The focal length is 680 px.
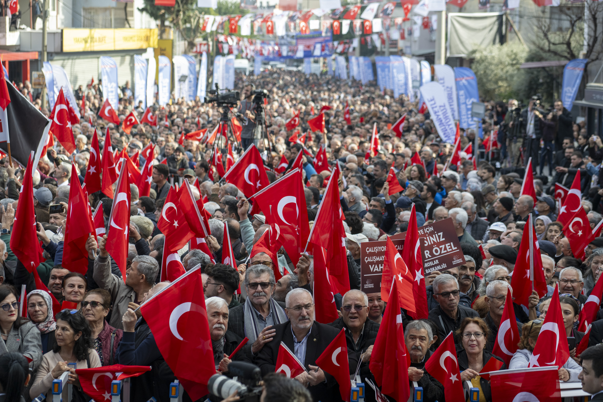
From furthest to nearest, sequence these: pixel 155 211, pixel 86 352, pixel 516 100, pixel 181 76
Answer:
pixel 181 76 → pixel 516 100 → pixel 155 211 → pixel 86 352

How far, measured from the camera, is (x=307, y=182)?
12883 millimetres

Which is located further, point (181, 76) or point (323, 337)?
point (181, 76)

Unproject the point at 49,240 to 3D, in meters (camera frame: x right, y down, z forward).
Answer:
(-2.56, 0.40, 6.93)

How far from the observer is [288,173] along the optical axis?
7234 mm

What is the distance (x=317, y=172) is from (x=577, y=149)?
5.98 m

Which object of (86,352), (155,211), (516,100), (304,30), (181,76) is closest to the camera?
(86,352)

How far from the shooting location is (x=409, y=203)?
986cm

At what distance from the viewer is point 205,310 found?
441cm

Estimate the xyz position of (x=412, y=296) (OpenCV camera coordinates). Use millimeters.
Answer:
(920, 788, 5676)

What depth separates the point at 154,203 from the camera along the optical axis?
9.30m

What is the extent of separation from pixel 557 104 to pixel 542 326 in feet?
50.3

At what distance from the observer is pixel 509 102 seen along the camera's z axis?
20109 millimetres

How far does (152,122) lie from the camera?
19953 millimetres

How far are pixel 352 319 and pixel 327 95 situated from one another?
3774 cm

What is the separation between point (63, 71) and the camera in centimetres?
1931

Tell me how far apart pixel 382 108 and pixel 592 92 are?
13.1 m

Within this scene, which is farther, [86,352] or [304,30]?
[304,30]

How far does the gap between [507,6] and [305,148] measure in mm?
15986

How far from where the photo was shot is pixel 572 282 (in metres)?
6.21

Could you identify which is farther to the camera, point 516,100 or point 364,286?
point 516,100

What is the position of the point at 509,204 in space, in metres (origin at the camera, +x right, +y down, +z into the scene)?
(2.93, 0.05, 9.65)

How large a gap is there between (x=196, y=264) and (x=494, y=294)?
2.46 m
